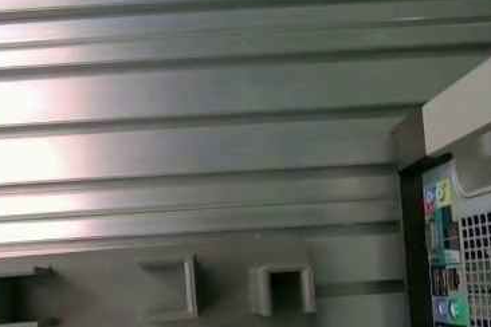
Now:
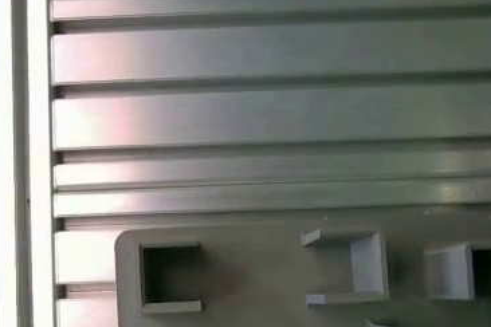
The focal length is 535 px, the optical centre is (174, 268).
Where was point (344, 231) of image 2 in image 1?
[163, 259]
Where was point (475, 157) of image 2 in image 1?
[295, 187]
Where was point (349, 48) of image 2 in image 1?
[184, 93]
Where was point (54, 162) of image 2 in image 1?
out of view
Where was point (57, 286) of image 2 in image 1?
out of view
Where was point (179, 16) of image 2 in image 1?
[35, 68]
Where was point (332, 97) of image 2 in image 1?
[169, 136]
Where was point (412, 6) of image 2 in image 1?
[239, 54]
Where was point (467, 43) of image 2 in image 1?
[288, 86]
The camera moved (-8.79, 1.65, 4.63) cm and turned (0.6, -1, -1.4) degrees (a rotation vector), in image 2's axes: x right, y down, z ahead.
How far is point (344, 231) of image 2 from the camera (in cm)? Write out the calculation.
In image 1: (163, 259)
Lens distortion: small
With the camera's turn undone = (163, 259) rotated by (-0.6, 1, 1.4) degrees = (172, 264)
Parallax in x = 172 - 344 = -172 px
Pixels from centre = 172 - 174 = -2 px
Depth = (focal length × move right - pixels from centre × move ahead) / parallax = (535 × (-8.79) - (-2) × 4.63) / (-172) = (-4702.65 - (-9.26)) / (-172) = -4693.39 / (-172) = 27.3 cm
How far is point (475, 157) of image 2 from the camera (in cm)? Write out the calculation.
In image 1: (295, 187)
Lens distortion: small
With the camera's turn undone = (295, 187) rotated by (-0.6, 1, 1.4) degrees = (307, 195)
Parallax in x = 307 - 475 = -168 px
Pixels from centre = 307 - 174 = 133 px
Depth = (focal length × move right - pixels from centre × move ahead) / parallax = (535 × (-8.79) - 133 × 4.63) / (-168) = (-4702.65 - 615.79) / (-168) = -5318.44 / (-168) = 31.7 cm
